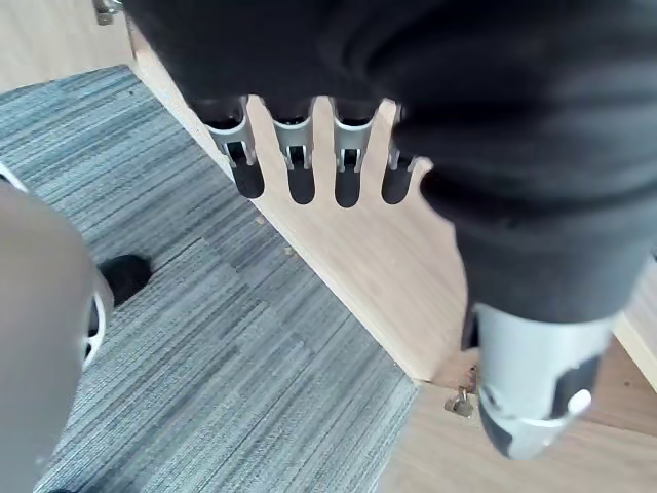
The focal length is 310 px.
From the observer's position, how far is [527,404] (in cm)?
6.6

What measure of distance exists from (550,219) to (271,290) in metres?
0.595

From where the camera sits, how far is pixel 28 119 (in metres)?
0.505

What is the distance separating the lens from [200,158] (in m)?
0.606

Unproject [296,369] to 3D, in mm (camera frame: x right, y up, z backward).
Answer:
(-81, -217, -598)

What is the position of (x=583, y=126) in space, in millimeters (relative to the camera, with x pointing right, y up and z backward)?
(28, 15, -36)

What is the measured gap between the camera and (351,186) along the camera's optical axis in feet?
0.584

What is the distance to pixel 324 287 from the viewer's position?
658 mm

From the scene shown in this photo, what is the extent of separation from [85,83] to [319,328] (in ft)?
2.022

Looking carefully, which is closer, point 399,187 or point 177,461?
point 399,187

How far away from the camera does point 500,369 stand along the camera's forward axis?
67mm

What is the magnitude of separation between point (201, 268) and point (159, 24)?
0.562 metres

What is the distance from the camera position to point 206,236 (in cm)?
58.2

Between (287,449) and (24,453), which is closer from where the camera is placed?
(24,453)

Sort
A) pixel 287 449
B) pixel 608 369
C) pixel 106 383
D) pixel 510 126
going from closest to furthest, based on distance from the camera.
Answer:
pixel 510 126
pixel 608 369
pixel 106 383
pixel 287 449

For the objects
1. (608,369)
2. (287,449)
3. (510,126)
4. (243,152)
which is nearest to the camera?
(510,126)

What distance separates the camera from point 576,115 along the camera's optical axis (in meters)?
0.035

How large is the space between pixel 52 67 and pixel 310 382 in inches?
26.23

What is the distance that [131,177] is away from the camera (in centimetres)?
55.2

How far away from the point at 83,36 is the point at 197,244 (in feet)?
1.130

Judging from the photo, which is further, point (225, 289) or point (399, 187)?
point (225, 289)

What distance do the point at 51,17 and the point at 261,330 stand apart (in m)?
0.545

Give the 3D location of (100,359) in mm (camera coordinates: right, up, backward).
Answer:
(-369, -161, -482)
